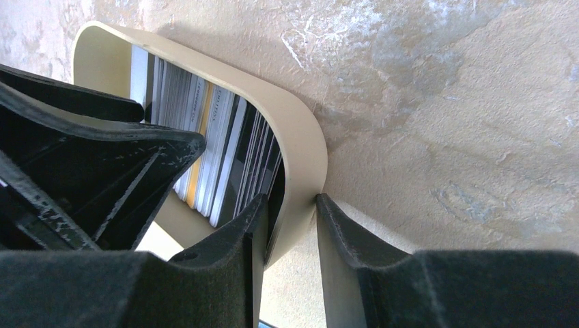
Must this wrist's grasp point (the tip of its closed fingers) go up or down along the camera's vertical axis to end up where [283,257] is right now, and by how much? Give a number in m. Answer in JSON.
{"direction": "down", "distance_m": 0.041}

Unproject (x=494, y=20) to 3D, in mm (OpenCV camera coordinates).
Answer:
(72, -54, 106)

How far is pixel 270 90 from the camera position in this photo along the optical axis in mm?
144

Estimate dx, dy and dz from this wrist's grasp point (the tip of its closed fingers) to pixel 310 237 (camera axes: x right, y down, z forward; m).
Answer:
(0.010, 0.025, 0.024)

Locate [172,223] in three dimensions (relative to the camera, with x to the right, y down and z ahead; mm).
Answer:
(-79, 35, 190)

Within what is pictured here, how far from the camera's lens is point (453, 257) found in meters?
0.034

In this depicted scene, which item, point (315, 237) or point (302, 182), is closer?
point (302, 182)

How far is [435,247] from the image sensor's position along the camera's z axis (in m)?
0.134

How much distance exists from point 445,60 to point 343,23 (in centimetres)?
4.9

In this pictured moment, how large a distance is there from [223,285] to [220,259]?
15 millimetres

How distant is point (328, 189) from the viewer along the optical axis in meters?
0.159

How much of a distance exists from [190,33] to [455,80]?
0.162 metres

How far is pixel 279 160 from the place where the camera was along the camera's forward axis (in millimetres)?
154

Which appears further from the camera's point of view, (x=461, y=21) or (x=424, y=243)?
(x=424, y=243)

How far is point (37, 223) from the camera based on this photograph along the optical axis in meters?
0.090

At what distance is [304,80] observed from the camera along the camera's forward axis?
0.154 meters

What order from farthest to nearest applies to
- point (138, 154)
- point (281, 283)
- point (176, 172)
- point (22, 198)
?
point (281, 283)
point (176, 172)
point (138, 154)
point (22, 198)

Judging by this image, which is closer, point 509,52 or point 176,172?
point 509,52

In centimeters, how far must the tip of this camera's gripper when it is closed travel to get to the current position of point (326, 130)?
3.9

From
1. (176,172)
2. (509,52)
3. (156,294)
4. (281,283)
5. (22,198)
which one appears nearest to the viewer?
(156,294)

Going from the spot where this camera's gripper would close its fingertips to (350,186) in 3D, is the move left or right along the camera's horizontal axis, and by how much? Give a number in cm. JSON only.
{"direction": "right", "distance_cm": 3.0}

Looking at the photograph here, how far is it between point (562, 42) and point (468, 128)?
0.039 meters

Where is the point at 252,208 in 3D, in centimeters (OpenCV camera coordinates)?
(-1.7, 1.6, 12.0)

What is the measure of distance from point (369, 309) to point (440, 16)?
0.373ft

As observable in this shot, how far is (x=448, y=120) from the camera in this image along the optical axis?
12.1cm

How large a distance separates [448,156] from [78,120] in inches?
5.50

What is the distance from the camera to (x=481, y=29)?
109 mm
